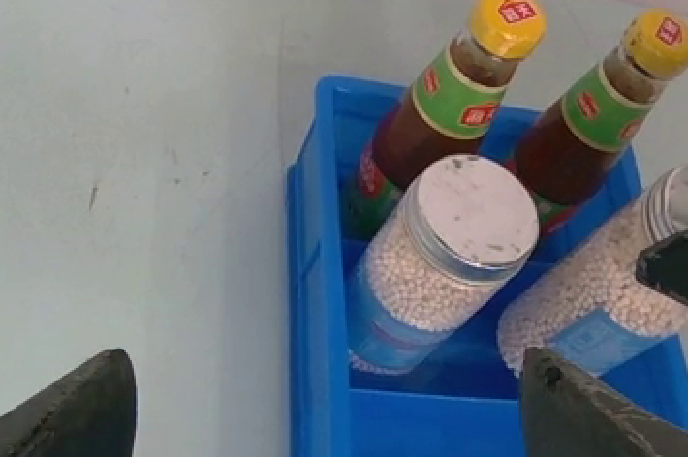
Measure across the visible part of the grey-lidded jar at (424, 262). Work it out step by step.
True span ≈ 5.6 cm
Edge pixels: (384, 222), (473, 311)
Span in pixels = sqrt((473 - 384)^2 + (311 - 222)^2) = 126 px
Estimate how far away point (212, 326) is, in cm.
46.0
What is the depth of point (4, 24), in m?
0.510
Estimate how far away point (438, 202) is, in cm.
34.6
